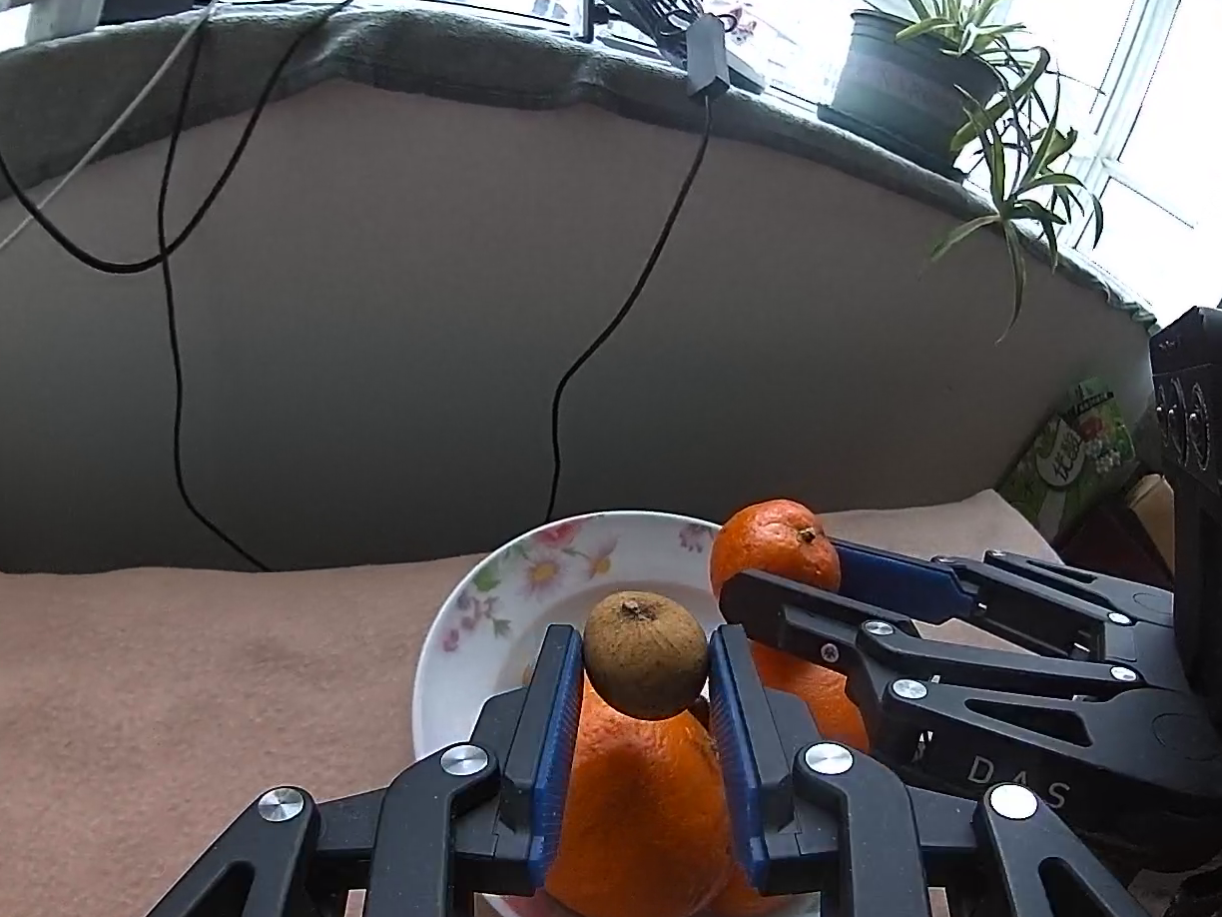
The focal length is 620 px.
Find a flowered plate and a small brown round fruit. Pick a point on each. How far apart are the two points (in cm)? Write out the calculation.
Flowered plate: pixel (499, 611), depth ≈ 20.2 cm
Small brown round fruit: pixel (646, 653), depth ≈ 10.9 cm
Offset across the image ≈ 5.1 cm
Depth offset = 20.2 − 10.9 = 9.3 cm
Total distance = √(offset across the image² + depth offset²) = √(5.1² + 9.3²) = 10.6 cm
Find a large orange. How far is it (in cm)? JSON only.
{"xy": [639, 821], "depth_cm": 11.9}
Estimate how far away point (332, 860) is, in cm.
6.1
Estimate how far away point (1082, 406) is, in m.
0.671
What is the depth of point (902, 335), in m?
0.479
